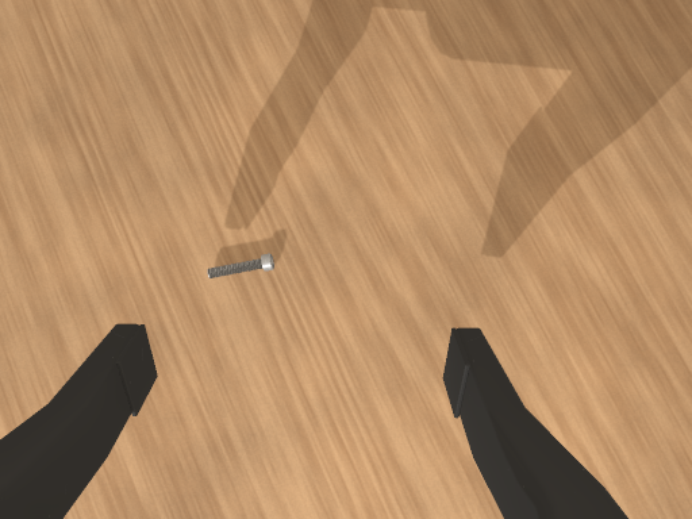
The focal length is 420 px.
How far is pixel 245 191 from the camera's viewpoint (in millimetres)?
162

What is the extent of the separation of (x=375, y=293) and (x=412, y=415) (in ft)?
0.15

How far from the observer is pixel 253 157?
0.16 m

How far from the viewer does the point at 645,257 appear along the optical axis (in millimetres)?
156

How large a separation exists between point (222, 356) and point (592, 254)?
14.2 cm

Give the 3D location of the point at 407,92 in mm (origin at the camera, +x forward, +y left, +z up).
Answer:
(165, -24, 65)

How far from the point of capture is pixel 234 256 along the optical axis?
0.16 meters

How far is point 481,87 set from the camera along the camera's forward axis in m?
0.17

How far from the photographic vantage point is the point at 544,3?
0.17 m

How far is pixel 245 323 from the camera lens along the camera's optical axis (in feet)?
0.51

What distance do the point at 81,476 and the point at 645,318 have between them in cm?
18.0

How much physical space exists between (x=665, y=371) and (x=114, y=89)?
234 millimetres

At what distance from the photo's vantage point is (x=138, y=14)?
0.564ft

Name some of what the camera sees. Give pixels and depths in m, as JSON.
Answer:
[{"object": "bolt", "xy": [243, 266], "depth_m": 0.154}]

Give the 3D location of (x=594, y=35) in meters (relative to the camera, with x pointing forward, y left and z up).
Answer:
(0.166, -0.098, 0.088)
